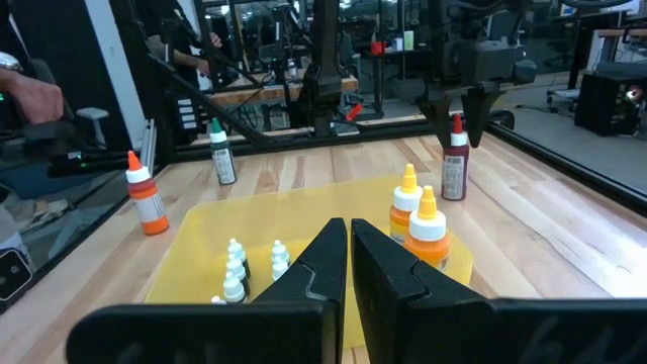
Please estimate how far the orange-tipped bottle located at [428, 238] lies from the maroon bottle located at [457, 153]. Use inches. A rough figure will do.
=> roughly 9 inches
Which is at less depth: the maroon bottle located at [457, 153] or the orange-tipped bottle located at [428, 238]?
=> the orange-tipped bottle
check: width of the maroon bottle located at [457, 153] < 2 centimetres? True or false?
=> false
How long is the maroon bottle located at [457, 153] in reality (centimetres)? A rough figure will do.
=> roughly 12 centimetres
